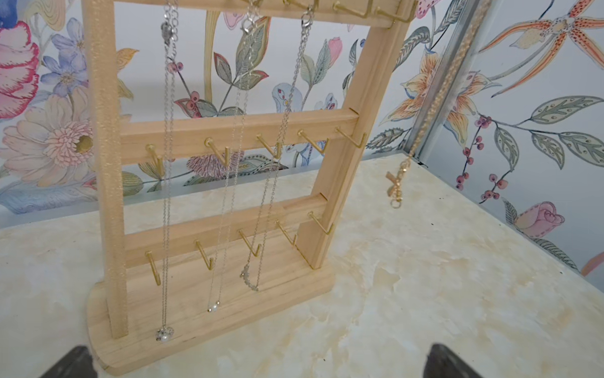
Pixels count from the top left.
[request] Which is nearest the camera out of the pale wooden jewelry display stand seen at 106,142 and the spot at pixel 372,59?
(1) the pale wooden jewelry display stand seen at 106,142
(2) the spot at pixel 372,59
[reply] (1)
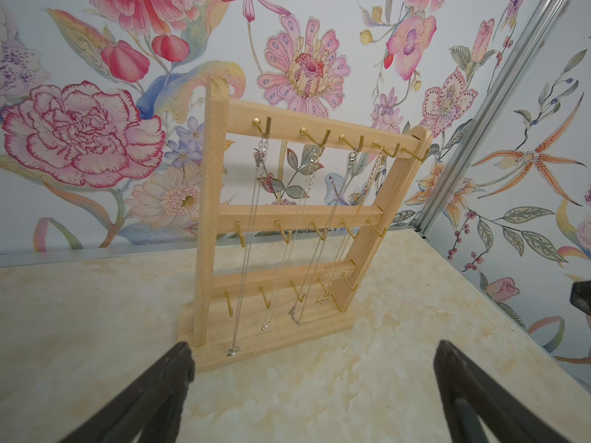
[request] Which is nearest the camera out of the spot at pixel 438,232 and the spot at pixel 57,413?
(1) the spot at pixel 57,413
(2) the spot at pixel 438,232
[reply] (1)
